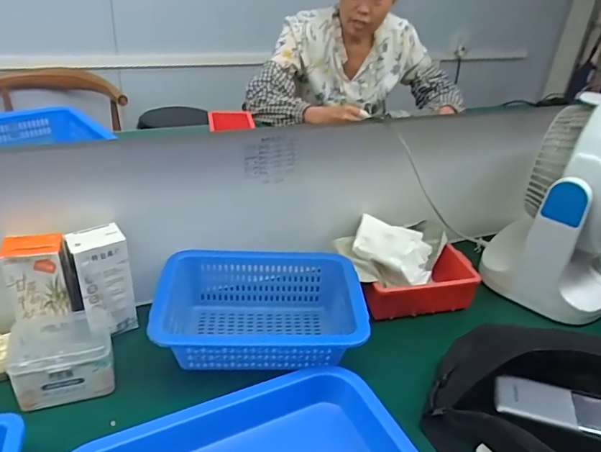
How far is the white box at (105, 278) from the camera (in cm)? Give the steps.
Edge pixels: (92, 227), (118, 333)
True size ≈ 12.1 cm
Apparent size = √((118 - 92)² + (333 - 227)²) = 109 px
Focal length ≈ 490 px
Depth = focal length × true size / apparent size = 490 × 12.1 / 109 = 54.4 cm
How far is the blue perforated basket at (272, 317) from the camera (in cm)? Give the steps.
Edge pixels: (149, 314), (369, 314)
True size ≈ 25.4 cm
Apparent size = 369 - 149 = 220 px
Depth = focal length × true size / apparent size = 490 × 25.4 / 220 = 56.6 cm
